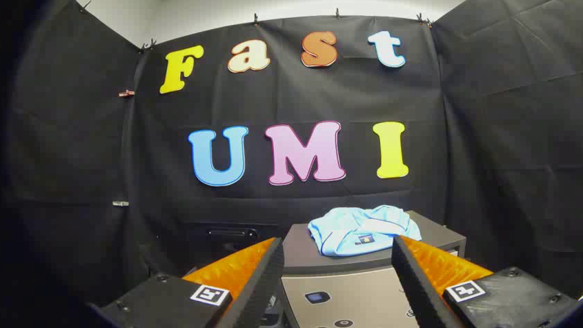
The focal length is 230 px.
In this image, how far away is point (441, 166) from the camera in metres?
0.947

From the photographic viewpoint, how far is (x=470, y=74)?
726mm

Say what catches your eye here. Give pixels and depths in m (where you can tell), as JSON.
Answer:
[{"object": "light-blue clothes", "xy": [361, 230]}, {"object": "washing machine", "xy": [346, 309], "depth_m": 0.357}]

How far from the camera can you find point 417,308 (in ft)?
0.247

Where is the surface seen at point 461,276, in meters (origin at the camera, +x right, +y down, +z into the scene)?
(0.077, 0.067, 0.074)

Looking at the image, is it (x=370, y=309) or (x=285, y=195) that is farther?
(x=285, y=195)

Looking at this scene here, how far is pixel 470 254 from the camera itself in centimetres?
74.6

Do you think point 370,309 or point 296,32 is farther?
point 296,32

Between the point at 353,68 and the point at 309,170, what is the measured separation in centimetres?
64.9

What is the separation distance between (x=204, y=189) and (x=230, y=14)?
1304 millimetres

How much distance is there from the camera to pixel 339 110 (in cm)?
103.9

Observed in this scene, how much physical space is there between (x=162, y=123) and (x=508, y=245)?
5.996ft

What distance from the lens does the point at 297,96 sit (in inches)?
42.05

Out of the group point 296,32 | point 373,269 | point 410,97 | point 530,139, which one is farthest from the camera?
point 296,32

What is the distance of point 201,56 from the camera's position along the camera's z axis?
1145mm

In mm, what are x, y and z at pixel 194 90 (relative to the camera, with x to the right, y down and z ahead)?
(-562, -447, 1125)

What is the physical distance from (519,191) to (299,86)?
3.762ft

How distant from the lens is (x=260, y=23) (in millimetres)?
1127
